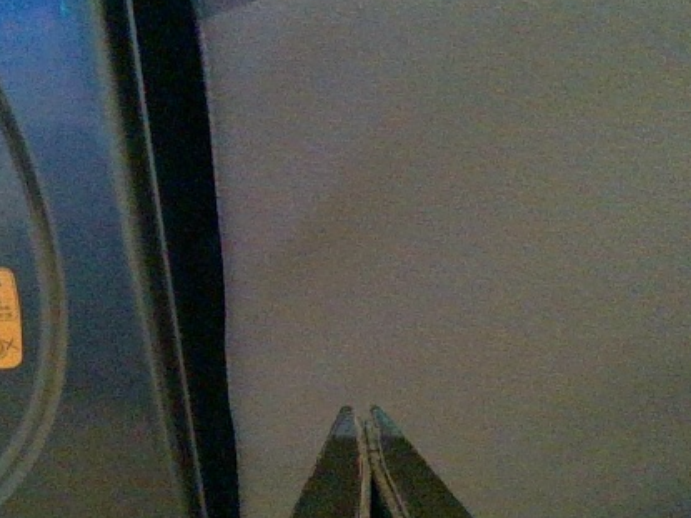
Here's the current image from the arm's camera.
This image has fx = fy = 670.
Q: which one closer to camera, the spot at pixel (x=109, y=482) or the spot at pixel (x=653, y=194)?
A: The spot at pixel (x=653, y=194)
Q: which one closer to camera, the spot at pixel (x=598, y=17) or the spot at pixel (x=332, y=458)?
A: The spot at pixel (x=332, y=458)
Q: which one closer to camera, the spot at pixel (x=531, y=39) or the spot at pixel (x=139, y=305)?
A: The spot at pixel (x=531, y=39)
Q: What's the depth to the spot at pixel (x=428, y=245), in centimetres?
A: 29.5 cm
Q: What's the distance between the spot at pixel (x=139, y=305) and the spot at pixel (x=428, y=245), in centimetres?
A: 13.6 cm
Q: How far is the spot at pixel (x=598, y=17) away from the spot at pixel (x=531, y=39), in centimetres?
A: 2.4 cm
